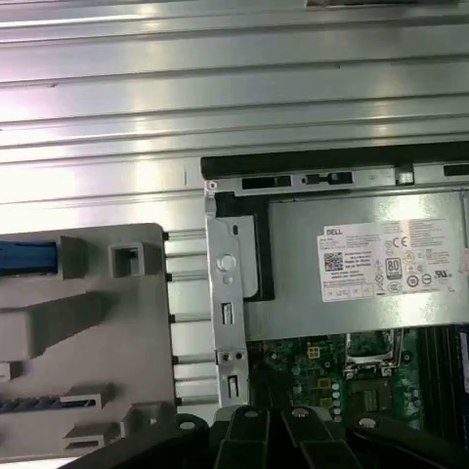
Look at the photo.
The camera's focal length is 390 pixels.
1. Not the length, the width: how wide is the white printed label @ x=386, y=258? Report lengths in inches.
1.7 in
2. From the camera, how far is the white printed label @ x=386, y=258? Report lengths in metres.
0.220 m
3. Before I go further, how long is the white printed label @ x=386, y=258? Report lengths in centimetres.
7.6 cm
